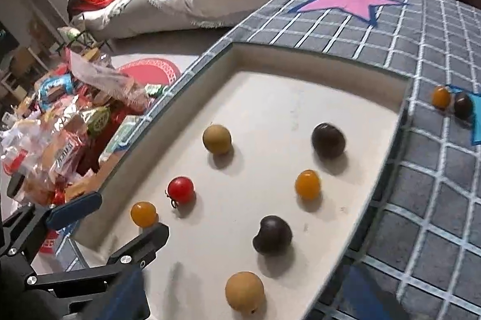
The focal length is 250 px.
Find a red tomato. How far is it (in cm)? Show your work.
Location: (181, 188)
Edge pixels: (166, 197), (194, 186)
Size in the image = sqrt((194 - 166)^2 + (197 - 186)^2) = 30 px
Real size: about 2.5 cm
Depth = focal length * real size / size in the image = 250 * 2.5 / 30 = 20.8 cm
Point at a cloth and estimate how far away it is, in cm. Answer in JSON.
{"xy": [457, 204], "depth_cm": 14.9}
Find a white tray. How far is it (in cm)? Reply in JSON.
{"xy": [276, 101], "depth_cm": 24.1}
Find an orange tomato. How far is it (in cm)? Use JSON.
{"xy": [144, 214], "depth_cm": 20.7}
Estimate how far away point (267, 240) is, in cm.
16.2
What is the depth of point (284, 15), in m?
0.33
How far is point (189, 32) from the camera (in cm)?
152.4
